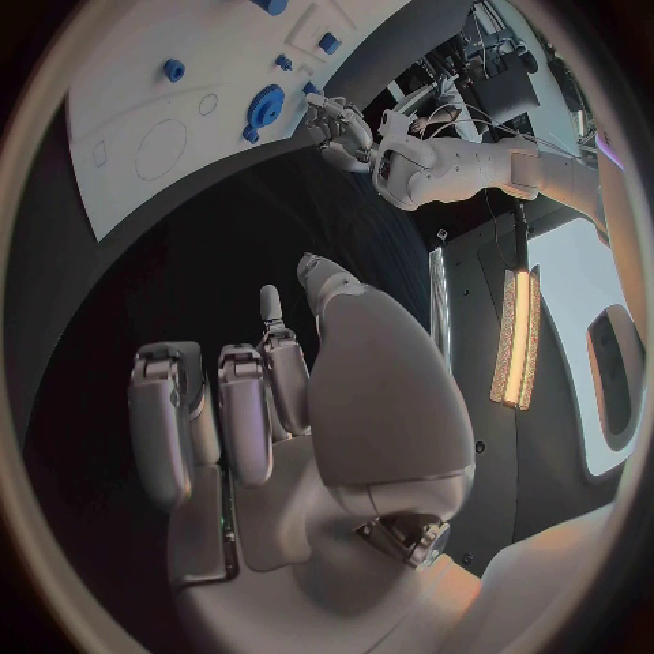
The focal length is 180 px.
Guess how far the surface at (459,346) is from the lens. About 145 cm.
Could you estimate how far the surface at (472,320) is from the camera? About 146 cm.
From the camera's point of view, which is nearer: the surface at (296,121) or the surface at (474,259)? The surface at (296,121).
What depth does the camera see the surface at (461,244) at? About 211 cm.
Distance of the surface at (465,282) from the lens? About 175 cm.
